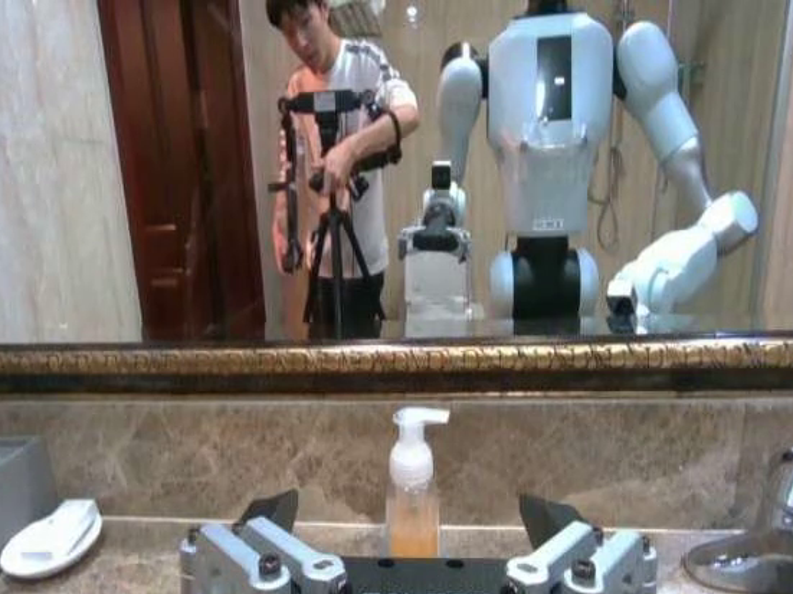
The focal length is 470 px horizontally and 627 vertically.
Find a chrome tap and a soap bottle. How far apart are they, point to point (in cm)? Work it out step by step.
Chrome tap: pixel (787, 557), depth ~ 41.6 cm
Soap bottle: pixel (413, 524), depth ~ 43.1 cm
Offset in the image plane ~ 33.6 cm
Depth offset = 43.1 - 41.6 = 1.5 cm
Total distance = sqrt(offset in the image plane**2 + depth offset**2) = sqrt(33.6**2 + 1.5**2) = 33.6 cm
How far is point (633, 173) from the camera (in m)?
2.260
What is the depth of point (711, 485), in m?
0.518
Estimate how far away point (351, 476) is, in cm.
55.7
